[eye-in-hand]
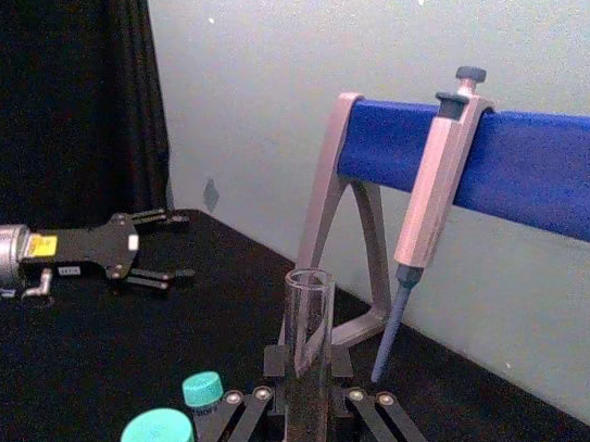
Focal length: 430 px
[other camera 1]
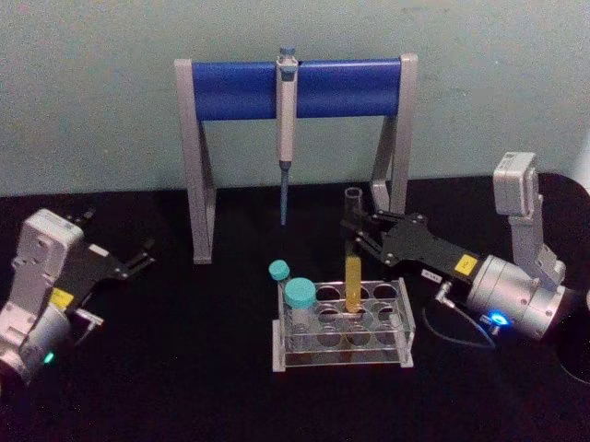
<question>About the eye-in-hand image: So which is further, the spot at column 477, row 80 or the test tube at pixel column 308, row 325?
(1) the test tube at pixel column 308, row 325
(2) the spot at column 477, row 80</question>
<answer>2</answer>
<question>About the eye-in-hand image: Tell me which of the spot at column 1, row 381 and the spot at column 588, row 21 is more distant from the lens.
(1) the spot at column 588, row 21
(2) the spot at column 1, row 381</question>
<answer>2</answer>
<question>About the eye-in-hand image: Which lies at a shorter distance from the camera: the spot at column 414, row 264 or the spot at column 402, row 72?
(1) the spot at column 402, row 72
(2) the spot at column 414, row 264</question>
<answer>2</answer>
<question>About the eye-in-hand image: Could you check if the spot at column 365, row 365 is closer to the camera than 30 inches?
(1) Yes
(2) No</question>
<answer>1</answer>
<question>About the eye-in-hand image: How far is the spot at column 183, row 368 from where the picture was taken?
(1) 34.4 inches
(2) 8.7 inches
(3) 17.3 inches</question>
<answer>3</answer>
